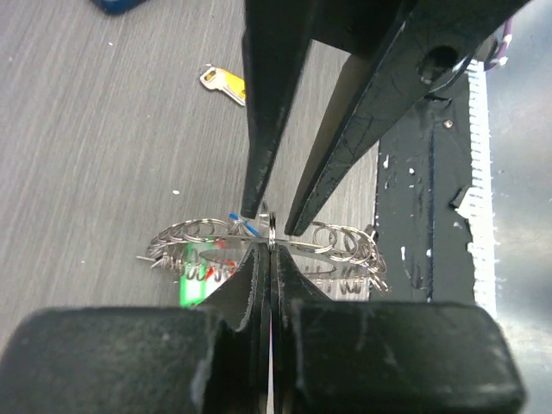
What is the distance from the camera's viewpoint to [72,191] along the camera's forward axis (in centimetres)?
29.4

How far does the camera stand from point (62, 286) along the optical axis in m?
0.272

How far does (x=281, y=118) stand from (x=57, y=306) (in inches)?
10.42

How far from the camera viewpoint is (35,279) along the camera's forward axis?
0.886 feet

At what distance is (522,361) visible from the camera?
1.023ft

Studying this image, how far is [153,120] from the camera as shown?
32.3 centimetres

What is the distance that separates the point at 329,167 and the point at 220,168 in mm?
223

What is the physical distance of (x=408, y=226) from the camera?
1.093 feet

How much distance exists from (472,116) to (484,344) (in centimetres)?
42.0

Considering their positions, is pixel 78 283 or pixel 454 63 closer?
pixel 454 63

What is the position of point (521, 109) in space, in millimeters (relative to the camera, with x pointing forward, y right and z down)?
(396, 289, -118)

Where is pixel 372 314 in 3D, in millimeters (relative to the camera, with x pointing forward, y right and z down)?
(34, 10, 11)

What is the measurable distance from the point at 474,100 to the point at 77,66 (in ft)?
1.405

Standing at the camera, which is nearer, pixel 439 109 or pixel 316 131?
pixel 316 131

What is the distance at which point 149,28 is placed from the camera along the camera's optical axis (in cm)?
35.0

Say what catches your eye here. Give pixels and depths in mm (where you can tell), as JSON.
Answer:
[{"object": "keyring", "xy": [341, 246]}, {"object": "yellow-tagged key", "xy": [226, 84], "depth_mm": 342}]

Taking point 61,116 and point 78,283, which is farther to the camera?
point 61,116

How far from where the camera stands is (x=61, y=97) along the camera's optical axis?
1.035 feet
